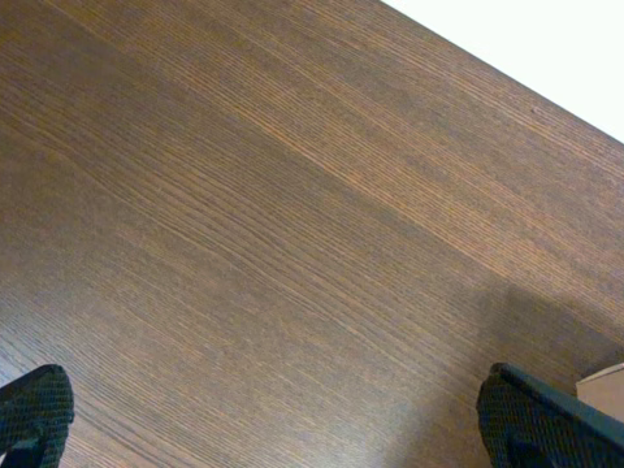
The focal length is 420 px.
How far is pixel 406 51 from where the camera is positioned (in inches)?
14.37

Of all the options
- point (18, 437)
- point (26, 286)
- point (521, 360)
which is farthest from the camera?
point (521, 360)

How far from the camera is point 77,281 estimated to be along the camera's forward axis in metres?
0.325

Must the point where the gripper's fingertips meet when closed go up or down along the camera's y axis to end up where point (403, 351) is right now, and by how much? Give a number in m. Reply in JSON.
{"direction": "down", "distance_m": 0.061}

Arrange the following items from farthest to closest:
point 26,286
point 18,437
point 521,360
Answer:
point 521,360 → point 26,286 → point 18,437

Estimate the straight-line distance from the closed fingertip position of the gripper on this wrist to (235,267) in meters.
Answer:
0.250

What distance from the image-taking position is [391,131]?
1.177 ft

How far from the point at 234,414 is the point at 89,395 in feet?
0.381

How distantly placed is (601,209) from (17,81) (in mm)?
501

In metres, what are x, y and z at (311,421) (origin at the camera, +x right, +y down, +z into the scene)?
(-0.001, 0.149, 0.335)

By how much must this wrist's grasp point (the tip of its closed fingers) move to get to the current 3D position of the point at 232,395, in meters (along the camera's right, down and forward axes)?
(-0.056, 0.095, 0.236)

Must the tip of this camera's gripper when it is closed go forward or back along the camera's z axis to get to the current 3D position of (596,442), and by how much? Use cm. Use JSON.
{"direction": "back", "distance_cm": 3.0}

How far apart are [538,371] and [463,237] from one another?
0.125m

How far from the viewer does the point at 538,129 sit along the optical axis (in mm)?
371

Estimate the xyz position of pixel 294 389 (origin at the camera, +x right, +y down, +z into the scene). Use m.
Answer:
(-0.014, 0.124, 0.336)

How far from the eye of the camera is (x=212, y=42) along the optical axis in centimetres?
35.0

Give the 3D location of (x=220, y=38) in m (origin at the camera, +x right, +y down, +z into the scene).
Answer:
(-0.078, -0.165, 0.351)

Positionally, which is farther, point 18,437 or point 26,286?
point 26,286

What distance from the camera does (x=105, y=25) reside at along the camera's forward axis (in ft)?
1.125

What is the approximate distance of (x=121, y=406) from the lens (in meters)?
0.322

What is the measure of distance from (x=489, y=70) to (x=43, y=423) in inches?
15.64

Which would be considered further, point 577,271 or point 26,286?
point 577,271

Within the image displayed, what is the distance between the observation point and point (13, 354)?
31.7 centimetres

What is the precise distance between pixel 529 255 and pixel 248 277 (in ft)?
0.766

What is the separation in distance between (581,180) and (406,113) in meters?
0.160

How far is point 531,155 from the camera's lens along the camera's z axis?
14.50 inches
